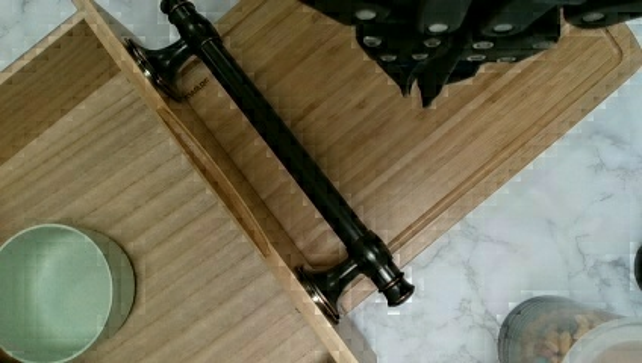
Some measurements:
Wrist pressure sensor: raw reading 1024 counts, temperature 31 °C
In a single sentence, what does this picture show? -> It shows a robot gripper above a wooden board and a wooden tray with a dark handle on a marble-patterned surface.
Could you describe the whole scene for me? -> A wooden tray with a dark metal handle and a pale green bowl inside it sits next to a wooden cutting board on a marble-patterned surface. Part of a clear container holding some brownish-orange pieces shows at the lower right. The black fingers of a gripper reach in from the top.
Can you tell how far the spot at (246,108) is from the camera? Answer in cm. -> 37.7 cm
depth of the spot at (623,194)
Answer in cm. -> 42.6 cm
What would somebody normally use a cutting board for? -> It is used as a surface for chopping and slicing food.
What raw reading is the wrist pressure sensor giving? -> 1024 counts
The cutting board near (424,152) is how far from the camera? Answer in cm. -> 43.3 cm
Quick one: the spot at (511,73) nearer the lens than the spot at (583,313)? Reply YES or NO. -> NO
